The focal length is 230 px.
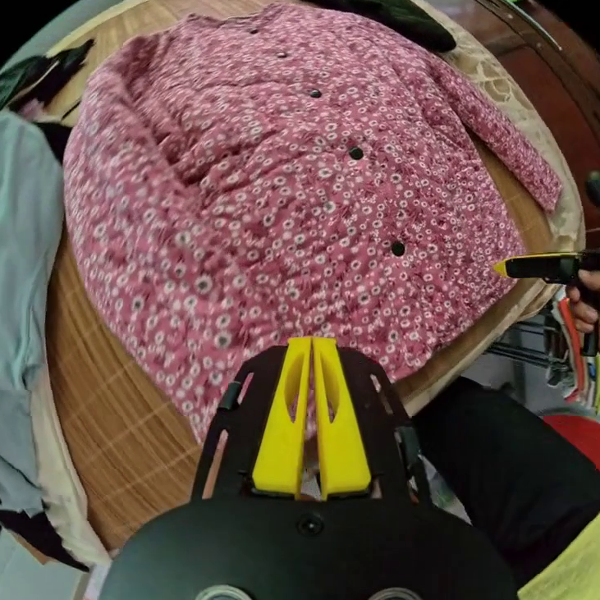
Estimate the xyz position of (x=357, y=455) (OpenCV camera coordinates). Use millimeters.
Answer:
(18, 48, 60)

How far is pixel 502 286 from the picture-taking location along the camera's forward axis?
289 millimetres

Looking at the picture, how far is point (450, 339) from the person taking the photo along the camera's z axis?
10.52 inches

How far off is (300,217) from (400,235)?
0.122 m

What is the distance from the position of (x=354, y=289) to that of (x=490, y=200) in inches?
11.80

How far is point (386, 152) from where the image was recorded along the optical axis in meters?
0.260

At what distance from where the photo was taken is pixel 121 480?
22.7cm

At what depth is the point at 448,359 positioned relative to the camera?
30.4 cm

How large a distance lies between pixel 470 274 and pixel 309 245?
236 mm

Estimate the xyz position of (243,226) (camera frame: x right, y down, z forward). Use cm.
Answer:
(-5.9, -7.9, 23.8)

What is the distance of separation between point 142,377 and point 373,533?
31.0 centimetres

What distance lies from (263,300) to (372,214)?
159 mm

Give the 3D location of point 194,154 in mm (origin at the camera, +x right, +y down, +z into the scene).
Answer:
(-119, -170, 227)

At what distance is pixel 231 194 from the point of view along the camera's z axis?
23.7 cm

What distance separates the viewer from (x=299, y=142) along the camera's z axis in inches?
9.61

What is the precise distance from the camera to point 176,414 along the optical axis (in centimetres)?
25.1

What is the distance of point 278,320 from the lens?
24.8cm

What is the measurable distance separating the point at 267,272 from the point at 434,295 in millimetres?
206
